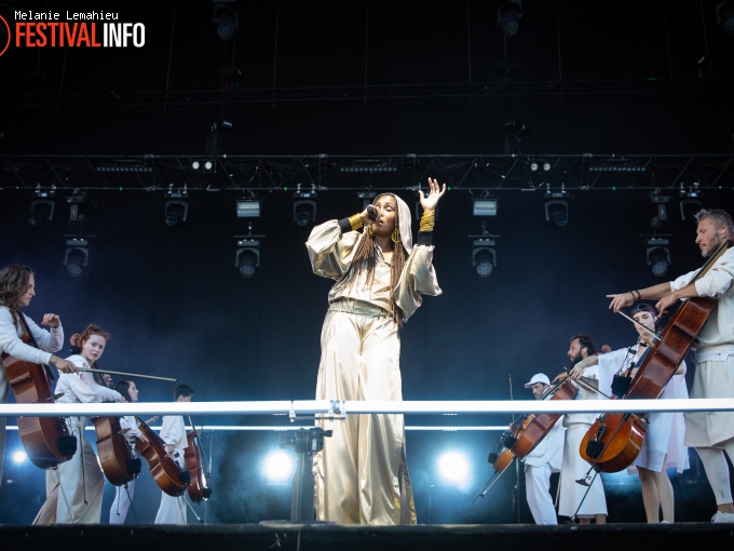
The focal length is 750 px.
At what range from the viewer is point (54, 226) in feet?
38.1

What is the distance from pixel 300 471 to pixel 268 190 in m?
7.95

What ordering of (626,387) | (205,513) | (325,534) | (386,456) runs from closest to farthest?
(325,534) → (386,456) → (626,387) → (205,513)

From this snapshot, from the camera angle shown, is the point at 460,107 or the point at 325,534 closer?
the point at 325,534

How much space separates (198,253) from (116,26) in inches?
146

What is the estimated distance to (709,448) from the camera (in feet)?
13.9

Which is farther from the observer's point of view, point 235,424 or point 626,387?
point 235,424

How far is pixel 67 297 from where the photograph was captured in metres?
11.4

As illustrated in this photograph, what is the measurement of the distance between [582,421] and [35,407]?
4832 mm

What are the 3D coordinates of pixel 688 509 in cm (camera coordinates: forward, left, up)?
(926, -395, -287)

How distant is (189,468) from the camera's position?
764 centimetres

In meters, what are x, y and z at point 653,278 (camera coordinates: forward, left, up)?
(10.85, -4.13, -0.04)

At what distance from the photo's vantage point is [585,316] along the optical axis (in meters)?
10.9

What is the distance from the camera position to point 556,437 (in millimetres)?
7282

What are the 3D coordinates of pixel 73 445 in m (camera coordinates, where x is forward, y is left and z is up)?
(4.50, 1.76, -1.02)

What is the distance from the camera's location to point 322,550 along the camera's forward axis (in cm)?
273

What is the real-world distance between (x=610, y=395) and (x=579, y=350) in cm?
101

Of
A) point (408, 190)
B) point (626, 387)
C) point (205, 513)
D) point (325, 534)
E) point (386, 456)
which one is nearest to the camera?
point (325, 534)

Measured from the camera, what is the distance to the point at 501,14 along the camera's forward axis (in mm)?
9355

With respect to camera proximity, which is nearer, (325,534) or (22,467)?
(325,534)

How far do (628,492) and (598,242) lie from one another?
3624 mm

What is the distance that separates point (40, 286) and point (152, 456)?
6118 millimetres

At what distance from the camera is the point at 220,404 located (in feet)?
9.59
